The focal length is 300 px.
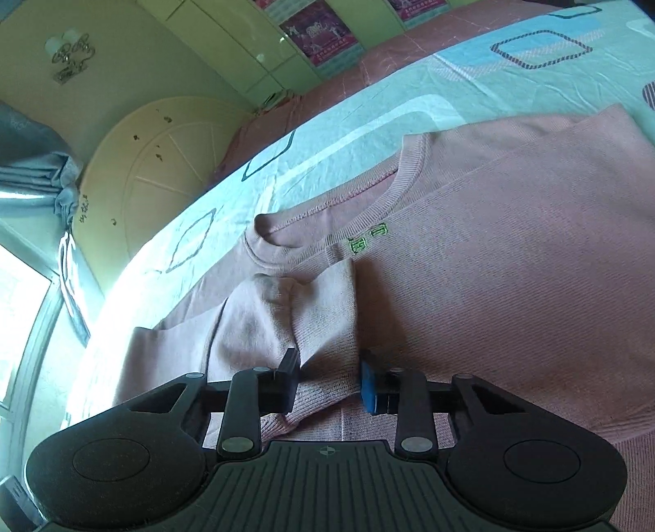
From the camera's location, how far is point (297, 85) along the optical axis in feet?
6.53

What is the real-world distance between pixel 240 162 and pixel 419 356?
1.47 metres

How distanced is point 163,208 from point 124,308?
0.80 metres

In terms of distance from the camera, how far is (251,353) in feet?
0.62

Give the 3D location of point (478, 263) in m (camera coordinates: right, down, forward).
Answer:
(0.079, -0.010, 0.146)

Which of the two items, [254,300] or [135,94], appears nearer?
[254,300]

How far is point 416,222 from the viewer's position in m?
0.19

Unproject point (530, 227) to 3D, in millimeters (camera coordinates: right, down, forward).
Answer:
(107, -29, 134)

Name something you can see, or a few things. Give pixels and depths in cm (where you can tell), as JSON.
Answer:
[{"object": "sweater", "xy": [512, 266], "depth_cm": 13.3}, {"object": "sleeve cuff", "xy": [324, 319], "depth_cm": 15.8}, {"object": "grey curtain", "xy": [29, 172]}]

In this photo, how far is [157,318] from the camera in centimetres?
38.7

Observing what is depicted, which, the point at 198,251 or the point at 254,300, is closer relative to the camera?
the point at 254,300

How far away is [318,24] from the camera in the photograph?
5.153 feet

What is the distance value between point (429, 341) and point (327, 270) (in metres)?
0.08

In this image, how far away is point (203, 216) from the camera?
487mm

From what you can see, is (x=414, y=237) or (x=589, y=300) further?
(x=414, y=237)

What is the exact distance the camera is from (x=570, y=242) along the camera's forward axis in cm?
11.5

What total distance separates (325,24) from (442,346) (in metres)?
2.33

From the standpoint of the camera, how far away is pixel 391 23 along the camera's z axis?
60.09 inches
